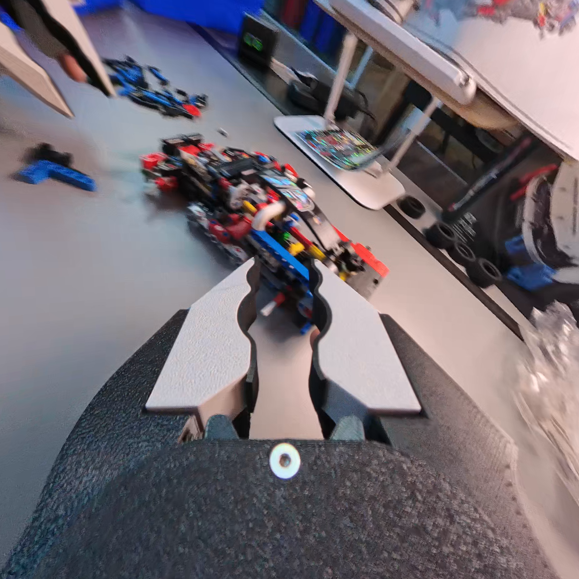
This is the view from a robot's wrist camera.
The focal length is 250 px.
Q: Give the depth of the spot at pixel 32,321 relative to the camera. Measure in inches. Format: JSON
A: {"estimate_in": 5.8}
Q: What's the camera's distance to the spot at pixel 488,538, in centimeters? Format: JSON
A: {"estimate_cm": 4.2}
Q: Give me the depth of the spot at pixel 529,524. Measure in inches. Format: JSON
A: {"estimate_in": 8.1}
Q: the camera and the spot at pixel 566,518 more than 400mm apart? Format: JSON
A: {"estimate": false}
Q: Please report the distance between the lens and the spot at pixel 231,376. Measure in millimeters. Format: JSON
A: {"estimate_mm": 70}
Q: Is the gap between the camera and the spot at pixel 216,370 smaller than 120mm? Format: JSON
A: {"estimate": true}
